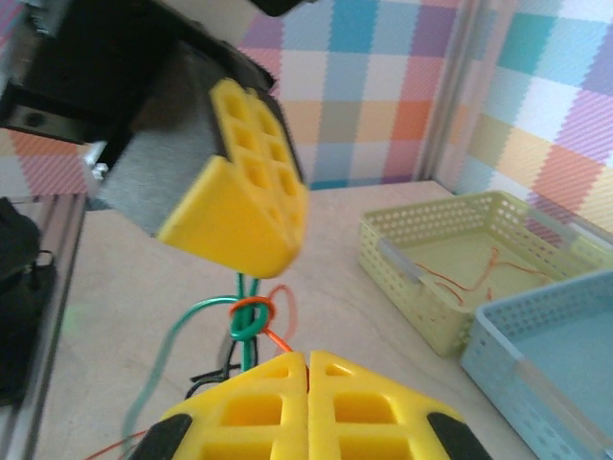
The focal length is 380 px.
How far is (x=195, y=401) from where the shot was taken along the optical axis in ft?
0.224

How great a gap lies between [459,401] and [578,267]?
0.300 meters

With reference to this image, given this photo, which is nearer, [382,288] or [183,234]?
[183,234]

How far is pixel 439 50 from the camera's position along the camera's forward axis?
0.753 m

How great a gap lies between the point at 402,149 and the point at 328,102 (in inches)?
9.00

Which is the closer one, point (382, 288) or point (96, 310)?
point (96, 310)

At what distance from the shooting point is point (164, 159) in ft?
0.378

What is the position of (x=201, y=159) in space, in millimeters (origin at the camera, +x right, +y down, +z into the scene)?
(-29, -21, 107)

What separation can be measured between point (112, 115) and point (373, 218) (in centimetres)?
44.2

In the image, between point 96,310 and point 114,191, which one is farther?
point 96,310

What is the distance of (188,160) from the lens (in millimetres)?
110

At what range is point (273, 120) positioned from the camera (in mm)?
143

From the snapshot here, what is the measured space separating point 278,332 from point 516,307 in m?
0.267

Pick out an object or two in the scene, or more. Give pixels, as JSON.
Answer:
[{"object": "green cable knot", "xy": [246, 321]}]

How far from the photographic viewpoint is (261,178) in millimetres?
122

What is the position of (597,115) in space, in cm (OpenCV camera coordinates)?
(43.6, -17.1, 55.0)

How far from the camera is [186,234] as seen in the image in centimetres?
11.4

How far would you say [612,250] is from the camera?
550 mm
